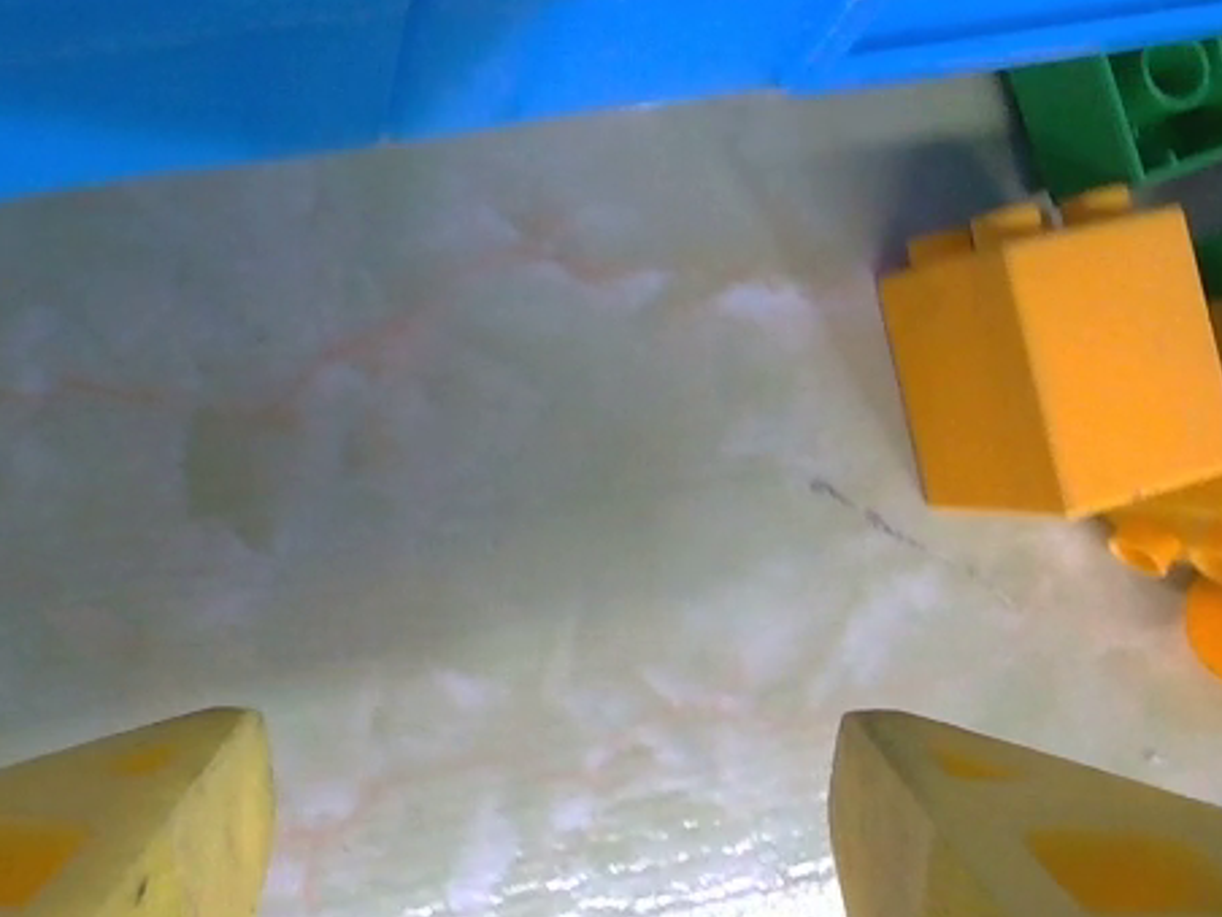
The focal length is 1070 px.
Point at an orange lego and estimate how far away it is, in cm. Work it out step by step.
Location: (1053, 344)
Opposite edges: (1017, 207), (1092, 512)
Size in the image = sqrt((1092 - 1017)^2 + (512 - 207)^2) = 314 px
Real size: about 4.3 cm
Depth = focal length * real size / size in the image = 1070 * 4.3 / 314 = 14.7 cm
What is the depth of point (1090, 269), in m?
0.146
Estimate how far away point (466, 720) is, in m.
0.150
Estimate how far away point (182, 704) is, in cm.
14.1
